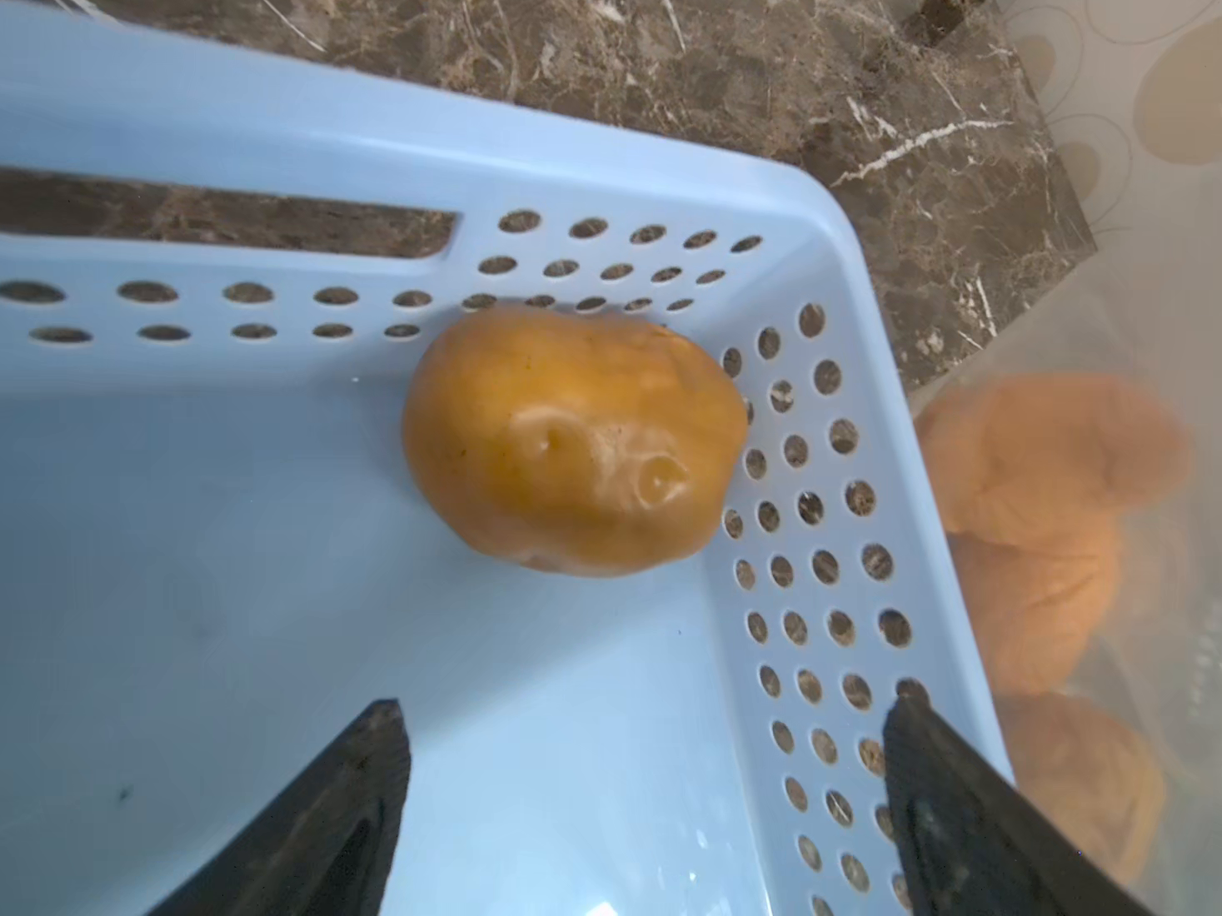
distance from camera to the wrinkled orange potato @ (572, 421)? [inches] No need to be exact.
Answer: about 5 inches
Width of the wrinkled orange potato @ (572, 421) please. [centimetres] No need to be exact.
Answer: about 6 centimetres
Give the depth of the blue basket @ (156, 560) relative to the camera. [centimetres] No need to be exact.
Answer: about 12 centimetres
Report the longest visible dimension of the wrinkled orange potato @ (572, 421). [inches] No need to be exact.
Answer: about 3 inches
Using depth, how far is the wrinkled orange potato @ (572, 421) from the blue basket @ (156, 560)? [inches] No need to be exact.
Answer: about 4 inches
